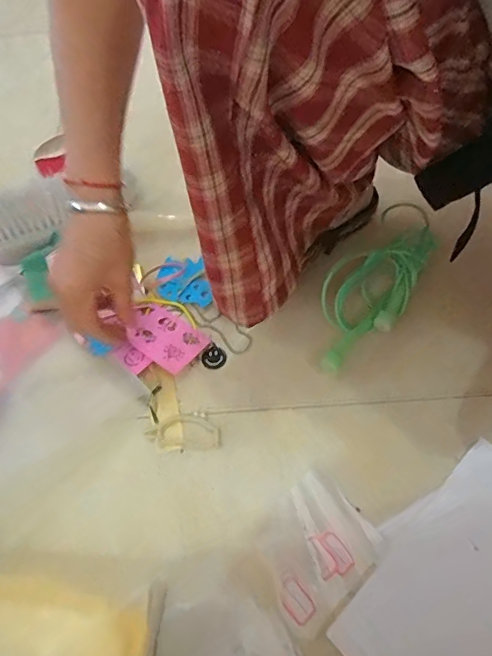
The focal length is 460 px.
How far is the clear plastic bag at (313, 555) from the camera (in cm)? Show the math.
Edge pixels: (369, 523), (287, 626)
Physical size ≈ 11.4 cm
Size in the image = √((369 − 287)² + (626 − 523)²) = 132 px
Distance from the camera = focal length × physical size / size in the image = 460 × 11.4 / 132 = 39.7 cm
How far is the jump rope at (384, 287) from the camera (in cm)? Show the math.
Edge pixels: (434, 238), (321, 361)
Physical size ≈ 18.5 cm
Size in the image = √((434 − 321)² + (361 − 238)²) = 167 px
Distance from the camera = focal length × physical size / size in the image = 460 × 18.5 / 167 = 51.0 cm
